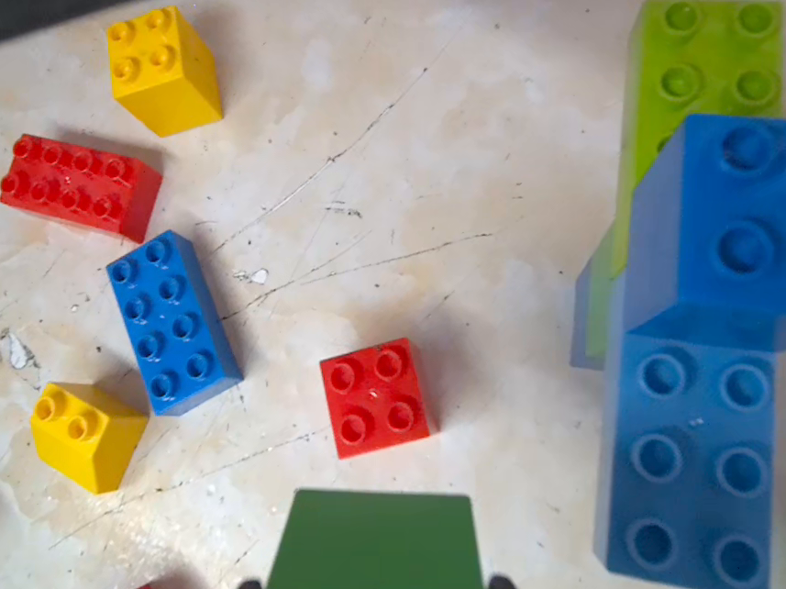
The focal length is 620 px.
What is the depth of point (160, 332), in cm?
24.7
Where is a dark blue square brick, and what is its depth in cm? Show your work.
Pixel: (188, 366)
Endpoints: (141, 247), (201, 402)
Apparent size = sqrt((201 - 141)^2 + (402 - 247)^2) = 166 px
Real size ≈ 6.4 cm
Depth = focal length * real size / apparent size = 620 * 6.4 / 166 = 23.9 cm
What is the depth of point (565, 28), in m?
0.259
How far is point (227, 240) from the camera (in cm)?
27.1
